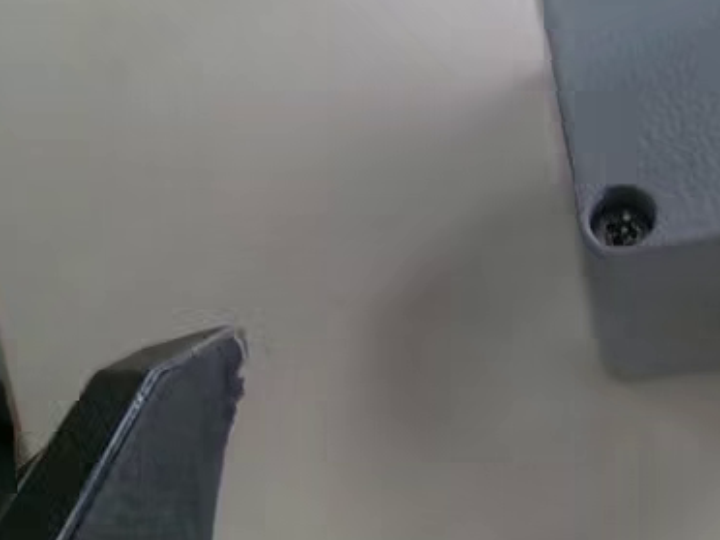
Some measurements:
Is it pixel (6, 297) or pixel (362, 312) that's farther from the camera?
Pixel (6, 297).

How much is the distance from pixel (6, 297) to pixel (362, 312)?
9.5 cm.

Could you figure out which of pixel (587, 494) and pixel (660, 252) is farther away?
Pixel (587, 494).

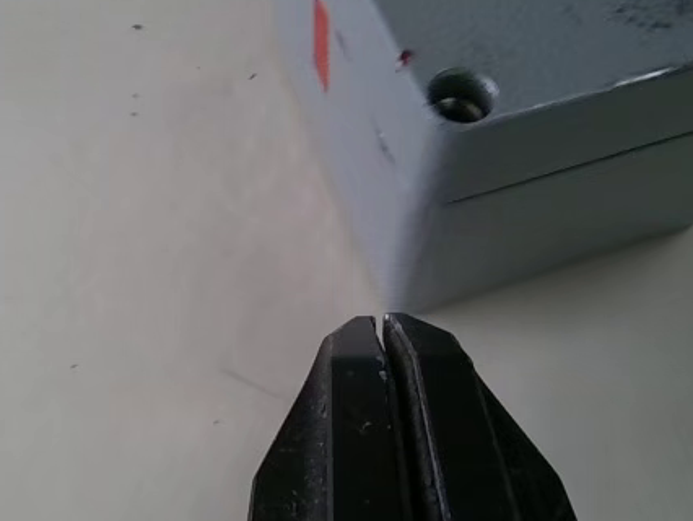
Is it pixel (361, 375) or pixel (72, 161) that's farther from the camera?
Pixel (72, 161).

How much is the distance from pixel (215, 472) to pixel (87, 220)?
5.9 cm.

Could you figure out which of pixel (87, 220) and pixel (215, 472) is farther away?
Pixel (87, 220).

